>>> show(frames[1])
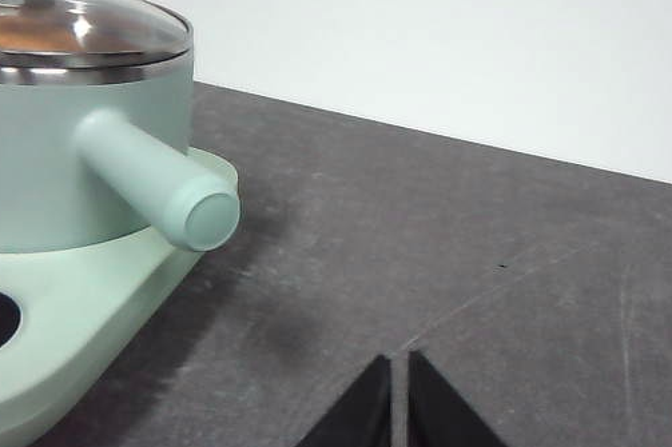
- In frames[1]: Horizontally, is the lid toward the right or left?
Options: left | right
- left
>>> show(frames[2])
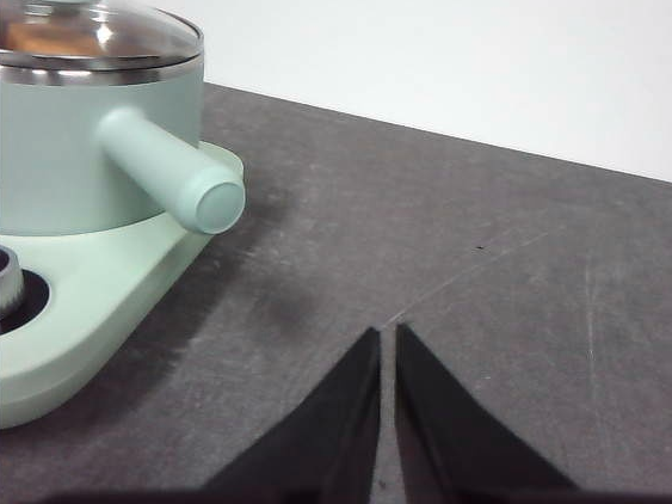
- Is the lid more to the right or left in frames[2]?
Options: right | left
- left
